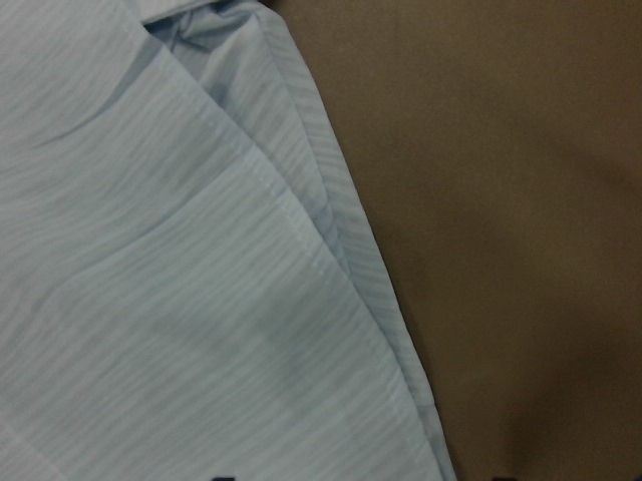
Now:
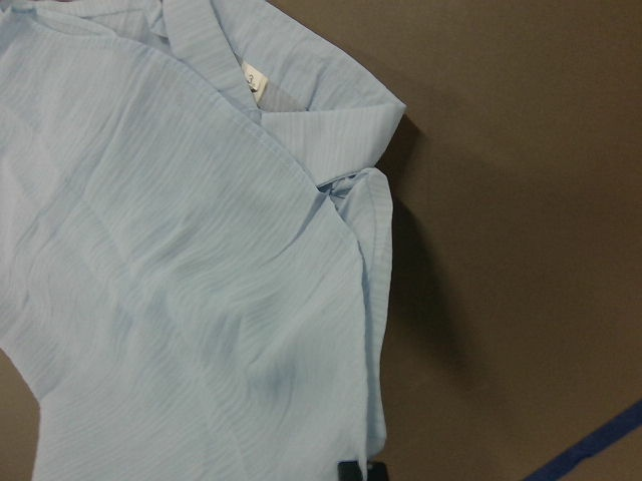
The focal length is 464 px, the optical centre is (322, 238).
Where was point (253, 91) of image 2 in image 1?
out of view
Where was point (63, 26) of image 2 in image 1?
out of view
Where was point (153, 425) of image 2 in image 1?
out of view
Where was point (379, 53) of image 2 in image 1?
out of view
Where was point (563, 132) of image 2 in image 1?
out of view
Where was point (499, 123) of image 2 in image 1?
out of view
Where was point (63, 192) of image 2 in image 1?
out of view
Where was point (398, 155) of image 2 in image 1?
out of view
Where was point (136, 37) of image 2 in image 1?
out of view
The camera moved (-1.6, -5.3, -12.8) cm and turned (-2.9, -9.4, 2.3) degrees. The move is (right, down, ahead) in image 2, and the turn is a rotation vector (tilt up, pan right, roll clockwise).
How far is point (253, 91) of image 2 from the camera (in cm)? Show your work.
Same point in image 1: out of view, so can't triangulate
Depth by eye ≈ 32.4 cm
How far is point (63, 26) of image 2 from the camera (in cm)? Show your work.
Same point in image 1: out of view, so can't triangulate
Depth by eye ≈ 39.1 cm
